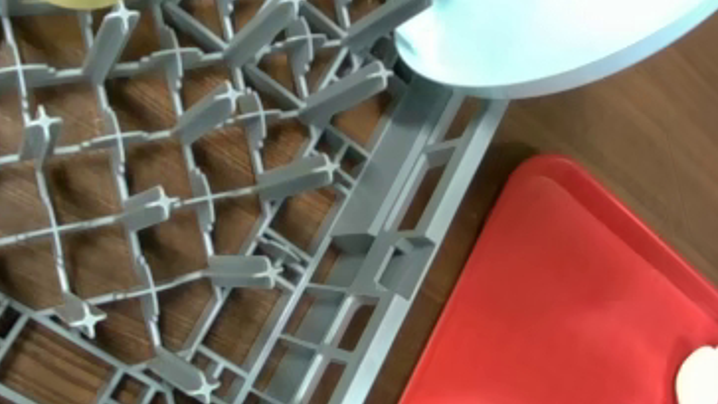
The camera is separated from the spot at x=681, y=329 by 519 millimeters.
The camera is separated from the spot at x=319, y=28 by 374 millimeters.
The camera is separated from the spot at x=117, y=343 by 311 millimeters.
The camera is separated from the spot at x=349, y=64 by 387 millimeters.
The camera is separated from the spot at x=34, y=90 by 305 millimeters.
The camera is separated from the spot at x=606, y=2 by 293 millimeters.
